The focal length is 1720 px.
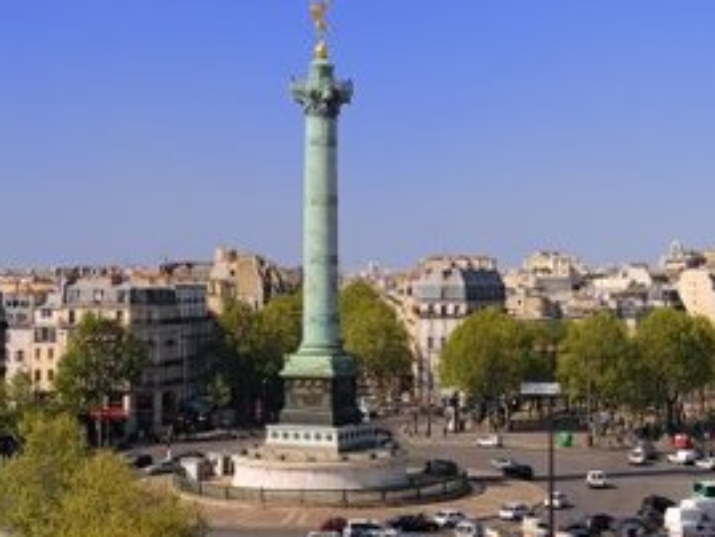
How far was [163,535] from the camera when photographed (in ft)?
163

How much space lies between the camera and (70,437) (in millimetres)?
66598

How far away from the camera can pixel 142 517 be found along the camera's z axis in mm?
51359

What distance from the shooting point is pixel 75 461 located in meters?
63.6

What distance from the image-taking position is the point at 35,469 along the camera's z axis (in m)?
61.7

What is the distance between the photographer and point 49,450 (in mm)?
63883

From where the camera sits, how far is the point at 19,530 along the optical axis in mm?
58466

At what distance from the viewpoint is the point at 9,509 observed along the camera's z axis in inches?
2361

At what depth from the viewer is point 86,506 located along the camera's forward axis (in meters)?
53.2
